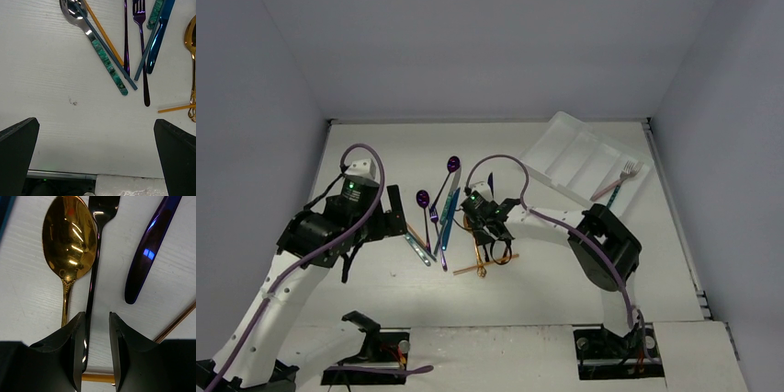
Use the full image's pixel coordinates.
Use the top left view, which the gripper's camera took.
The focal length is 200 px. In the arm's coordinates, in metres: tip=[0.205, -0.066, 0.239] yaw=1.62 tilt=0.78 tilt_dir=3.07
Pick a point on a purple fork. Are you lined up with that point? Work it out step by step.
Purple fork: at (139, 4)
Spot straight below the gripper: (85, 95)
Gap right in the image: about 0.098 m
Gap up in the image: about 0.165 m
Image right, in the arm's axes = (cos(yaw), sin(yaw)) = (cos(1.62), sin(1.62)) = (-0.049, 0.999)
Image up, in the arm's axes = (-sin(yaw), cos(yaw)) = (-0.999, -0.049)
Move = gap right * image right + gap up * image up = 0.098 * (-0.049, 0.999) + 0.165 * (-0.999, -0.049) = (-0.170, 0.090) m
Target = tip + move = (0.205, -0.066) + (-0.170, 0.090) = (0.035, 0.024) m
Length of the move = sqrt((-0.170)^2 + 0.090^2) = 0.192 m
Lined up (within 0.02 m)? 0.192 >= 0.02, so no
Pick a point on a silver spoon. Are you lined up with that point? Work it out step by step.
Silver spoon: at (72, 7)
Spot straight below the gripper: (85, 95)
Gap right in the image: about -0.022 m
Gap up in the image: about 0.149 m
Image right, in the arm's axes = (cos(yaw), sin(yaw)) = (cos(1.62), sin(1.62)) = (-0.049, 0.999)
Image up, in the arm's axes = (-sin(yaw), cos(yaw)) = (-0.999, -0.049)
Move = gap right * image right + gap up * image up = -0.022 * (-0.049, 0.999) + 0.149 * (-0.999, -0.049) = (-0.148, -0.029) m
Target = tip + move = (0.205, -0.066) + (-0.148, -0.029) = (0.057, -0.095) m
Length of the move = sqrt((-0.148)^2 + (-0.029)^2) = 0.151 m
Lined up (within 0.02 m)? 0.151 >= 0.02, so no
